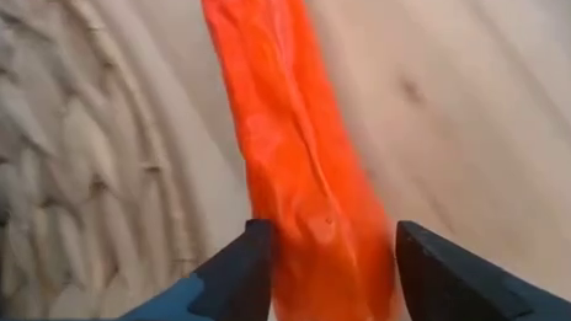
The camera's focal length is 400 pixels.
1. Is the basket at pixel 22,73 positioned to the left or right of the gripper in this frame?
Left for the basket at pixel 22,73.
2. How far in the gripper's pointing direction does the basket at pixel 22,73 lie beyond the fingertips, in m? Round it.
0.06 meters more.
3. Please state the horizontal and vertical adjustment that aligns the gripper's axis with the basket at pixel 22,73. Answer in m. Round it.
It's 0.12 meters left and 0.04 meters up in the gripper's frame.
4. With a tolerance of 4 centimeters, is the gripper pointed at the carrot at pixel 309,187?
Yes
